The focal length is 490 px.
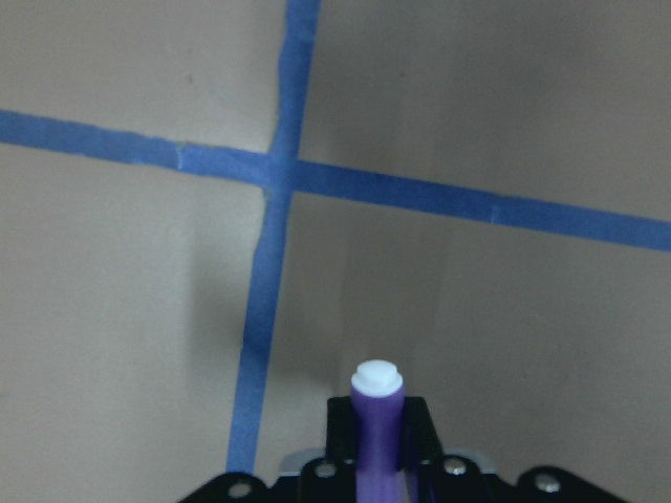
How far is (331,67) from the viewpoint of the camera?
15.2 centimetres

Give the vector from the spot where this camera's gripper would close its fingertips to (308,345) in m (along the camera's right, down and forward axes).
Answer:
(-0.023, -0.025, 0.009)

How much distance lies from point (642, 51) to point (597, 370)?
0.356 ft

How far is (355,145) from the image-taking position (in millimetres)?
157

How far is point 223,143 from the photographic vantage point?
155 millimetres

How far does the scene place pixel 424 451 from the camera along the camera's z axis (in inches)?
4.71

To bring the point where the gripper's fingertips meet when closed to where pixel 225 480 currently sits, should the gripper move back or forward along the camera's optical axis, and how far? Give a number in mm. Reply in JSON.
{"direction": "back", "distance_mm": 51}

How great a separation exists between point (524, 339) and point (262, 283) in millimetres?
94

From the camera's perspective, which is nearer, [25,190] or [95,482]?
[25,190]

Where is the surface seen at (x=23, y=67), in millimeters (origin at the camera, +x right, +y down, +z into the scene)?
(-96, -57, 148)

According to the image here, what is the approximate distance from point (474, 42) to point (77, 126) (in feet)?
0.416

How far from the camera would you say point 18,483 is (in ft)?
0.573

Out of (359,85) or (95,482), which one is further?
(95,482)

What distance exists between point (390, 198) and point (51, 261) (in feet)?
0.372

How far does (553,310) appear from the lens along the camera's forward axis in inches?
6.69

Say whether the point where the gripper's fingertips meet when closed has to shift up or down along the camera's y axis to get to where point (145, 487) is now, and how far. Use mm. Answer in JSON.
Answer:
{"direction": "down", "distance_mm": 28}

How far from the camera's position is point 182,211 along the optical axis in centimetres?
15.9

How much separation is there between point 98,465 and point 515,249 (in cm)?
16.6

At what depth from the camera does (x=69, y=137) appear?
153 millimetres

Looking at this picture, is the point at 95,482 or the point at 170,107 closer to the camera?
the point at 170,107

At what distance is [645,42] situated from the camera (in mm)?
154

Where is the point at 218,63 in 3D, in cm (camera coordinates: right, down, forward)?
(-3.7, -5.9, 15.0)

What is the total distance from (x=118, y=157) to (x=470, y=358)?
13.6 centimetres

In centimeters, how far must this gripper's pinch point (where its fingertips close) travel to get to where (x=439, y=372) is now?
3.1

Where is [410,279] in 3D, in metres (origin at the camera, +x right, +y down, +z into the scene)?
(0.025, 0.009, 0.166)
